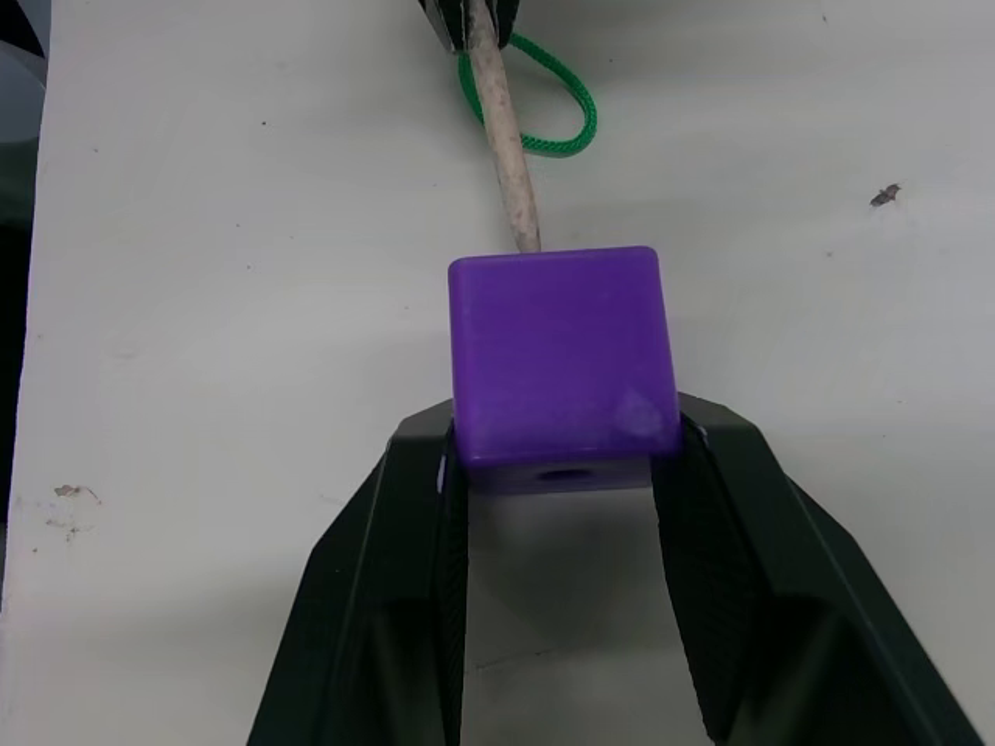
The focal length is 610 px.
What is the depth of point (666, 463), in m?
0.079
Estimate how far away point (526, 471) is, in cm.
7.9
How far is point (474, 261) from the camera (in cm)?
8.3
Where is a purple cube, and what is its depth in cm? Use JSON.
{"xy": [563, 361], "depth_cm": 7.8}
